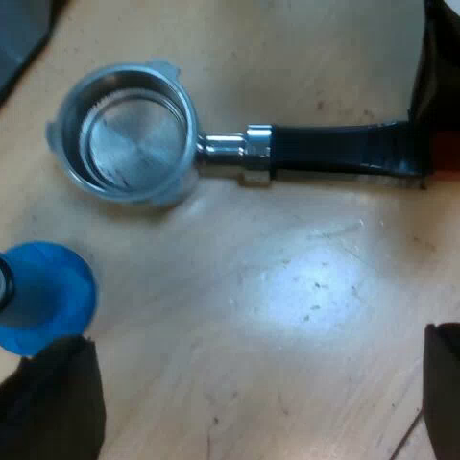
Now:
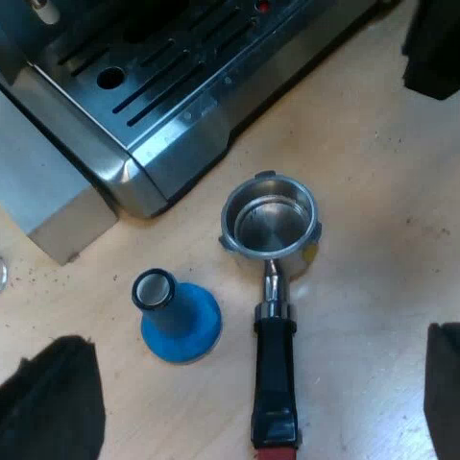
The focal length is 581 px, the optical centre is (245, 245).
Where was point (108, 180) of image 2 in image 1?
out of view
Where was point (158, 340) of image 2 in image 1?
[9, 333]
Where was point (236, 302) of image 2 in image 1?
[112, 252]
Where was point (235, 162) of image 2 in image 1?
[66, 47]
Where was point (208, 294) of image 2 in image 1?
[69, 252]
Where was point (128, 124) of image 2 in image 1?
out of view
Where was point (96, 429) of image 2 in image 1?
on the gripper
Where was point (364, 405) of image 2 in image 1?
[299, 356]
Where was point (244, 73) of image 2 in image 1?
out of view
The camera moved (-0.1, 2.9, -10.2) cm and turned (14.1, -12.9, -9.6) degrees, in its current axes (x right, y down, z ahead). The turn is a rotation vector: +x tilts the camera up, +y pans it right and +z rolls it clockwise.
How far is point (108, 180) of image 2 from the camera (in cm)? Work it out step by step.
In image 1: out of view, so can't triangulate
Depth by eye ~ 36.5 cm
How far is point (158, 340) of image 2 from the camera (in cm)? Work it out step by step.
In image 1: (9, 333)
Lens distortion: small
Corrected for the turn = (9, 333) rotated by (-14.1, 12.9, 9.6) degrees = (118, 446)
Parallax in y = 446 - 340 = 106 px
Pixels from centre = 446 - 245 = 201 px
Depth = (focal length * move down - pixels from centre * move ahead) / parallax = (581 * 2.9 - 201 * (-10.2)) / 106 = (1684.9 - (-2050.2)) / 106 = 3735.1 / 106 = 35.2 cm
